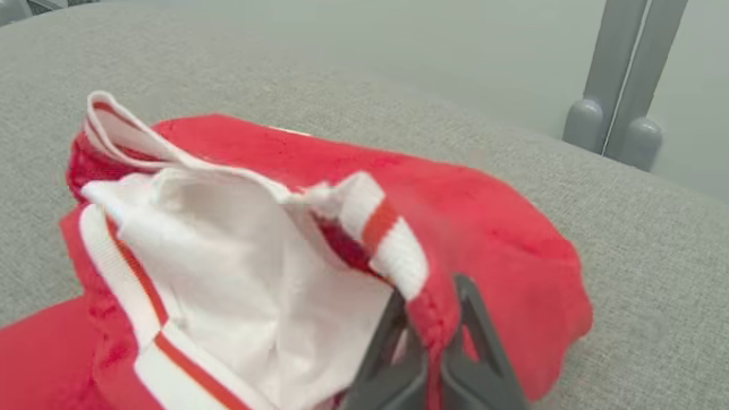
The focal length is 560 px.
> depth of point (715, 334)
21.5 cm
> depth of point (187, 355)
16.0 cm
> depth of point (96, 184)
19.1 cm
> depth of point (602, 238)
26.3 cm
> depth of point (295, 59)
43.0 cm
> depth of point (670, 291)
23.4 cm
